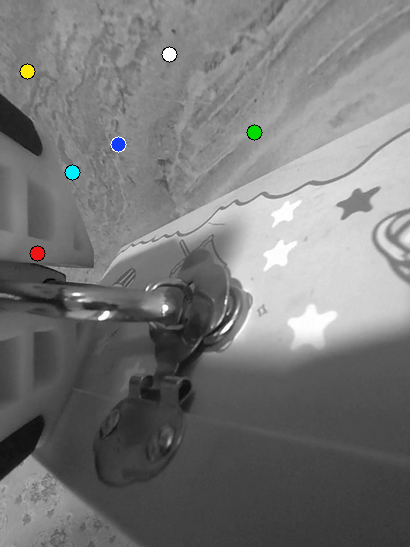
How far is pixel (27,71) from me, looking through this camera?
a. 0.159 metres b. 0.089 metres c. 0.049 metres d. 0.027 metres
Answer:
b. 0.089 metres
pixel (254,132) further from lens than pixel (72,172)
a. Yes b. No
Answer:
b. No
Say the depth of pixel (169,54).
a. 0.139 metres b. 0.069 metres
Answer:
b. 0.069 metres
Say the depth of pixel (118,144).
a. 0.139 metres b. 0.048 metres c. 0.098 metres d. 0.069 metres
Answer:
c. 0.098 metres
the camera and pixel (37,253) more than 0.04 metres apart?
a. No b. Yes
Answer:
b. Yes
